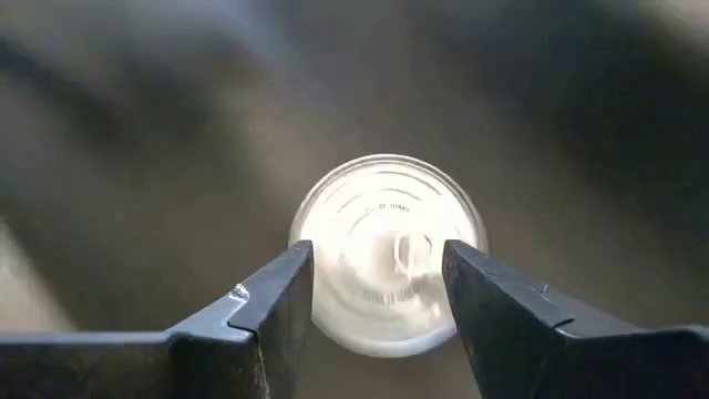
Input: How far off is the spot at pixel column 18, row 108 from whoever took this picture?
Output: 22.9 centimetres
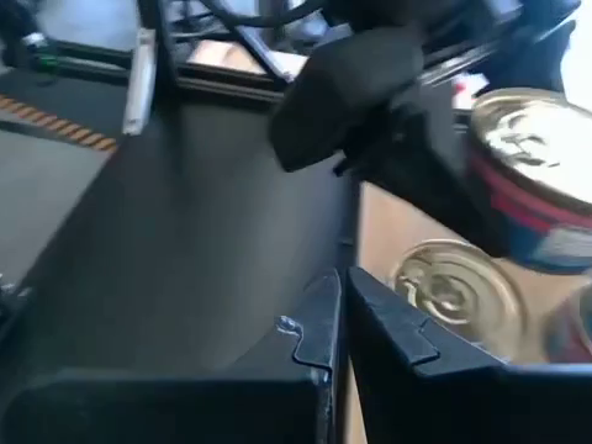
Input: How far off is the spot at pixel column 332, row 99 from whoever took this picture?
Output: 13.9 centimetres
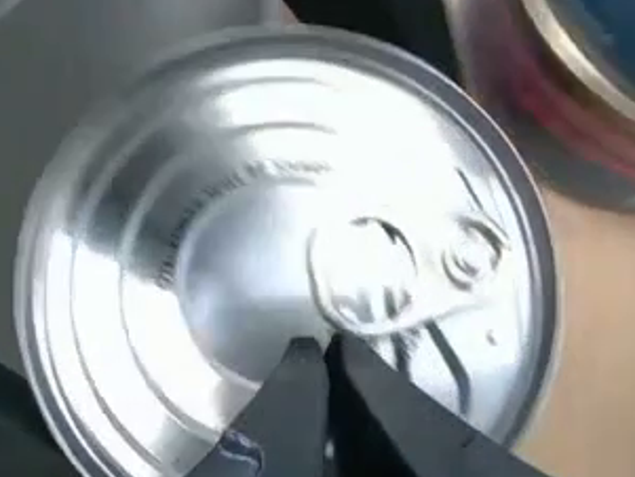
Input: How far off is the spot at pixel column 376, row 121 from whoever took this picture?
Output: 12.1 centimetres
